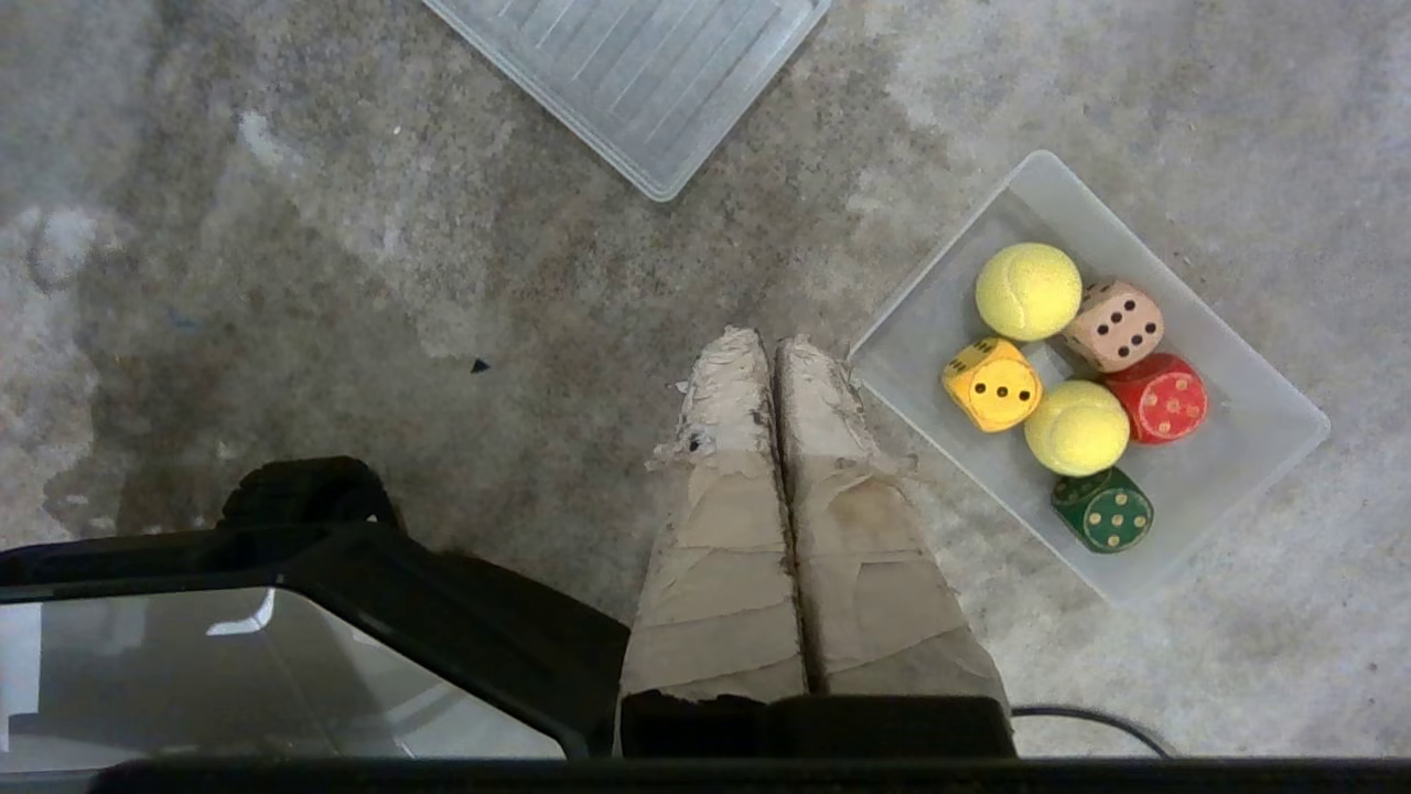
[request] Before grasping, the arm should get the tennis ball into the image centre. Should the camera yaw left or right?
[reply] right
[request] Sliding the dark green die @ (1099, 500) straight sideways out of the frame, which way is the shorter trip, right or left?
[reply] right
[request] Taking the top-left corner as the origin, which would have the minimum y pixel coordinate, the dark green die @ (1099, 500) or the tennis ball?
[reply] the tennis ball
